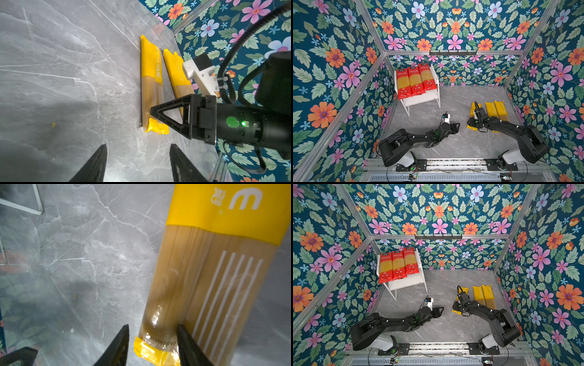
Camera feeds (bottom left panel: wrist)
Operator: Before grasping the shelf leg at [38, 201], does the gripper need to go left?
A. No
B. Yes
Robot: B
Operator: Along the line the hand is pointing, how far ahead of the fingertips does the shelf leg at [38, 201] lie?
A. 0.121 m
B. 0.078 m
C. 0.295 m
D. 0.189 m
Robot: D
